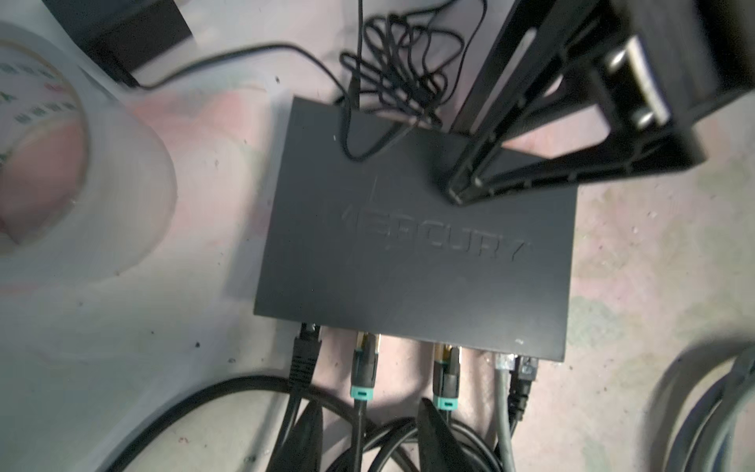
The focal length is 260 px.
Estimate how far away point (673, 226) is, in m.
0.19
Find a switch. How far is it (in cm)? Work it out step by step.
Pixel: (409, 253)
Opposite edges: (273, 205), (571, 254)
Size in pixels = √((571 - 273)² + (254 - 205)²) = 302 px
Real size ≈ 15.7 cm
Distance from the camera = focal length × real size / size in pixels = 260 × 15.7 / 302 = 13.5 cm
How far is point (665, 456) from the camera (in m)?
0.17
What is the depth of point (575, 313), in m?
0.18
